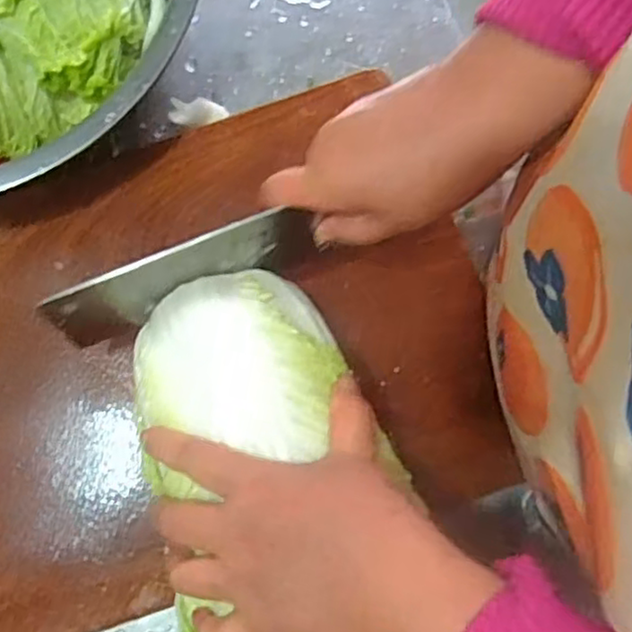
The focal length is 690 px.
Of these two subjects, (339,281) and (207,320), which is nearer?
(207,320)

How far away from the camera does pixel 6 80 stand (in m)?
0.462

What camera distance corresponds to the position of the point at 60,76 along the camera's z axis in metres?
0.453

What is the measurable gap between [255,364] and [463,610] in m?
0.155

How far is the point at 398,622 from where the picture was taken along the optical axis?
299mm

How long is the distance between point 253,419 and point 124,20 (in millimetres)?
313

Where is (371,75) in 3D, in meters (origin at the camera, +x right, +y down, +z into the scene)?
(0.040, -0.190, 0.549)

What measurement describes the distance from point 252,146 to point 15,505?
0.320 metres

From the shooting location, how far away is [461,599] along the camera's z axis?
296 millimetres

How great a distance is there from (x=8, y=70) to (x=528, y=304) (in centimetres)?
38.1

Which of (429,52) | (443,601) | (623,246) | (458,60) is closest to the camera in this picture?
(623,246)

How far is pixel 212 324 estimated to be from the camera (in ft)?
1.267

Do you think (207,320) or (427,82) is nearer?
(427,82)

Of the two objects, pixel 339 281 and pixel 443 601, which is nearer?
pixel 443 601

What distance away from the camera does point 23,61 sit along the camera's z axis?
0.459m

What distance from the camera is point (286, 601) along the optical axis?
1.071ft

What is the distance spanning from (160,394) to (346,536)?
0.130 meters

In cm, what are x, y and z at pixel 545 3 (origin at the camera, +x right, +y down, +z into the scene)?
(9.5, -13.4, 30.8)

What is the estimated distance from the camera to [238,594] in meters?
0.343

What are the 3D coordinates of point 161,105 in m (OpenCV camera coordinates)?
(-0.130, -0.176, 0.553)

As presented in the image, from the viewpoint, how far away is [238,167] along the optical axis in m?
0.524

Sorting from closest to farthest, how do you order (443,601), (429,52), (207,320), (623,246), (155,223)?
(623,246)
(443,601)
(207,320)
(155,223)
(429,52)

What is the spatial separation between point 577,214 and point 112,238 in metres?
0.341
